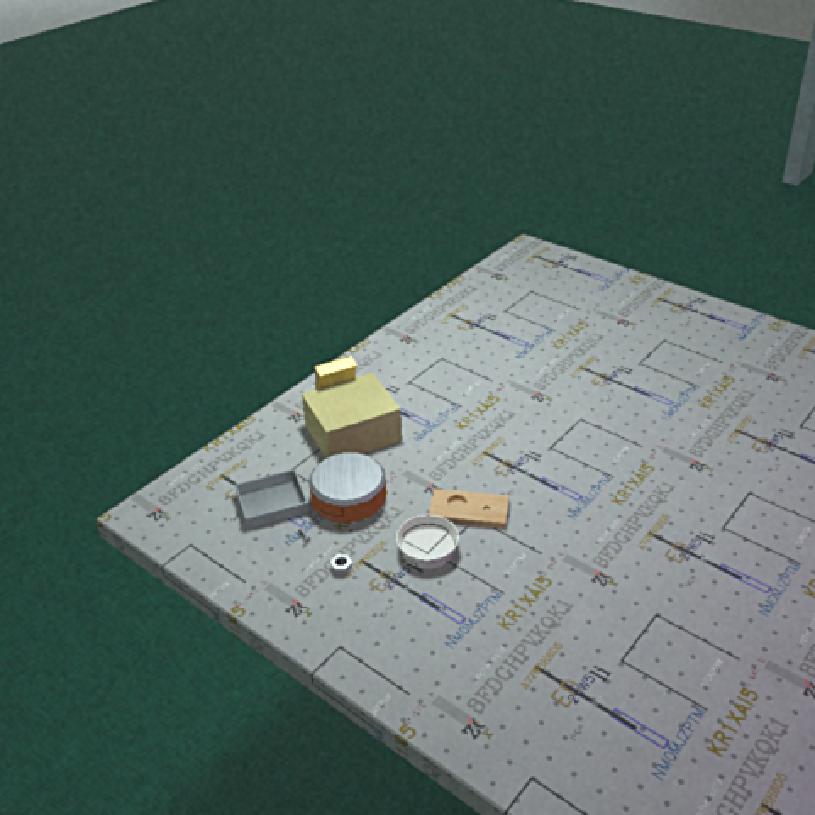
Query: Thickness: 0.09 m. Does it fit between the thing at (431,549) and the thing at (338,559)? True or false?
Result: false
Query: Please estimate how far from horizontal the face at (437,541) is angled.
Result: 1°
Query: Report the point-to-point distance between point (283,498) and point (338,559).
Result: 0.12 m
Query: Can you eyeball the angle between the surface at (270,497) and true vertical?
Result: 90°
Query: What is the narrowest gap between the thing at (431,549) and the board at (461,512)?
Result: 0.01 m
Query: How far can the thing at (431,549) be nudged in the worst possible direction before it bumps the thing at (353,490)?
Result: 0.04 m
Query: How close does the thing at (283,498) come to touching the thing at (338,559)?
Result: 0.08 m
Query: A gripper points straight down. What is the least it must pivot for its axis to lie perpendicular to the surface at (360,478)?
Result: 0°
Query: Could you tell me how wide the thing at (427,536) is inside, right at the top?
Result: 0.06 m
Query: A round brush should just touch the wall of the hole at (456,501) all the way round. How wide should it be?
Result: 0.02 m
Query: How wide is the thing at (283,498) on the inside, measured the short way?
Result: 0.06 m
